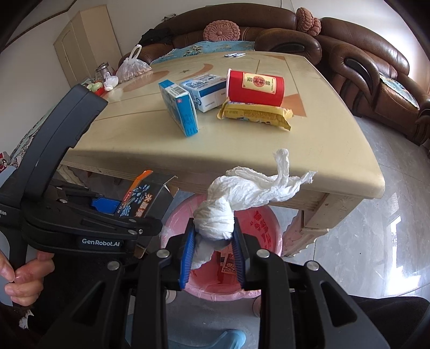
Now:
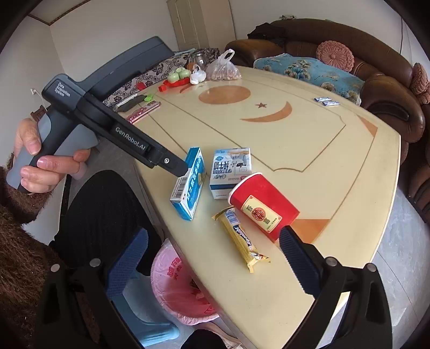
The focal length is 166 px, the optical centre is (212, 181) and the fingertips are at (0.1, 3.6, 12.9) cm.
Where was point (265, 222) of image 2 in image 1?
[267, 84]
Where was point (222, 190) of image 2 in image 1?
[210, 94]
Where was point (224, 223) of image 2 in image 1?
[234, 107]
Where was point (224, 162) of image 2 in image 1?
[195, 82]
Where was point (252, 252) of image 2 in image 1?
[278, 107]
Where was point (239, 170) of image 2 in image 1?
[214, 79]
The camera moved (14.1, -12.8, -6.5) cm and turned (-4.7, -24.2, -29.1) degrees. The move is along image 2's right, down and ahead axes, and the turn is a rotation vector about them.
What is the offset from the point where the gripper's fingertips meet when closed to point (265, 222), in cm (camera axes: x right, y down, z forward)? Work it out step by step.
Match in image 1: (267, 84)
Lens distortion: too large to triangulate
Depth ≈ 19.1 cm
Right of the camera ≈ 6.4 cm
Down from the camera ≈ 5.0 cm
From the fingertips = (right, down, depth) - fingertips = (6.4, 5.0, 19.1) - (0.1, 3.6, 12.9) = (6.3, 1.4, 6.2) cm
Would closing now pinch that exact spot? no
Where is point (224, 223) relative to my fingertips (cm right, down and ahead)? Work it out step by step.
Match in image 1: (234, 107)
Lens distortion: small
With the camera's turn undone = (234, 107) rotated by (4.7, 24.2, 29.1) degrees = (365, 118)
Parallax in x = 365 - 224 = 141 px
Pixels from centre = 365 - 212 = 153 px
Depth = (focal length × move right - pixels from centre × move ahead) / parallax = (166 × 14.1 - 153 × (-6.5)) / 141 = (2340.6 - (-994.5)) / 141 = 3335.1 / 141 = 23.7 cm
Right of the camera = (x - centre x) × depth / focal length = (224 - 212) × 23.7 / 166 = 1.7 cm
Down from the camera = (y - centre y) × depth / focal length = (223 - 181) × 23.7 / 166 = 6.0 cm
From the fingertips = (right, down, depth) - fingertips = (1.7, 6.0, 23.7) - (0.1, 3.6, 12.9) = (1.6, 2.4, 10.8) cm
Would closing now pinch that exact spot? no
